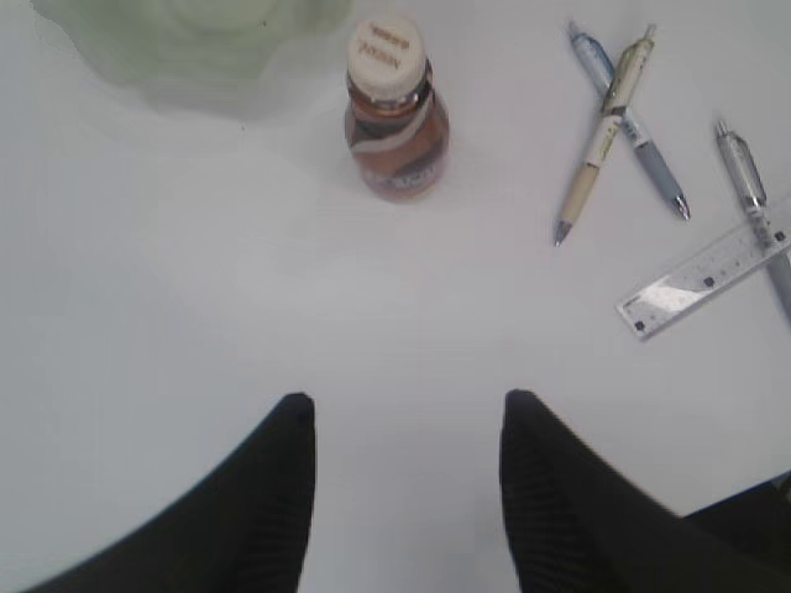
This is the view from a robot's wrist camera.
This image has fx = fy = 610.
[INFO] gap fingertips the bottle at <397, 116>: 19 cm.
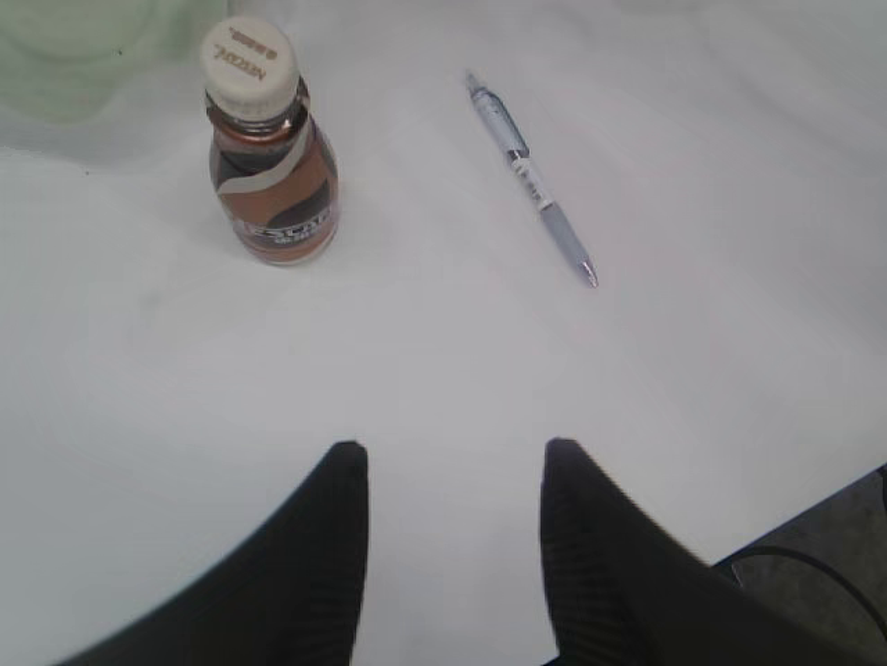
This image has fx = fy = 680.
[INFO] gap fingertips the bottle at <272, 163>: 20 cm.
